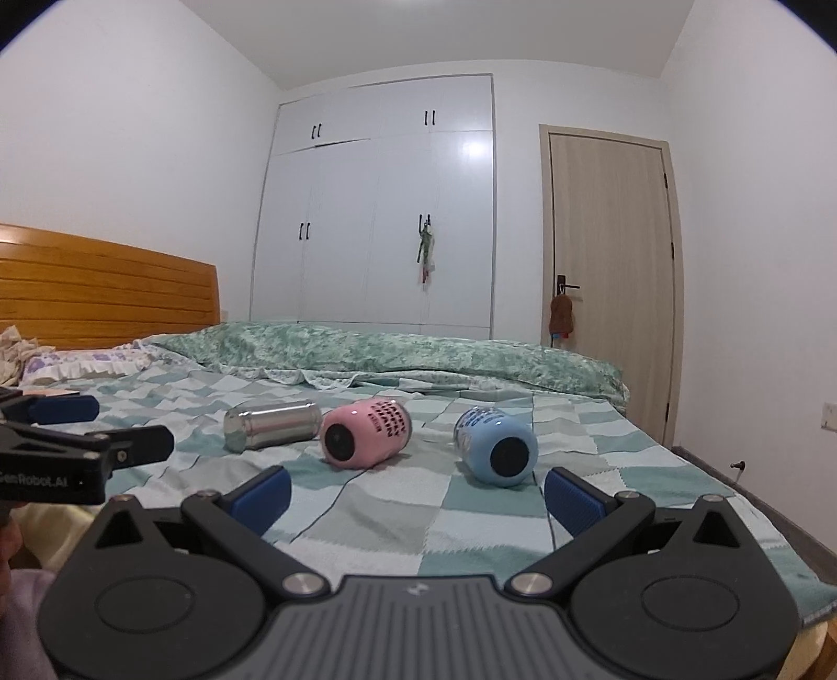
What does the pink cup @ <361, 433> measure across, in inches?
Maybe 3.2 inches.
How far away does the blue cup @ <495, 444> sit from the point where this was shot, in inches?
16.1 inches, roughly.
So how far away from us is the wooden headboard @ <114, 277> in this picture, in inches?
Somewhere near 55.1 inches.
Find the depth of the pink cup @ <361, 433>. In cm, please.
I'd say 44.4 centimeters.
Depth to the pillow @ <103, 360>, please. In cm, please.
I'd estimate 102.6 centimeters.
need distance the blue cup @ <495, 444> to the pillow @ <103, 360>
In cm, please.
~135.1 centimeters
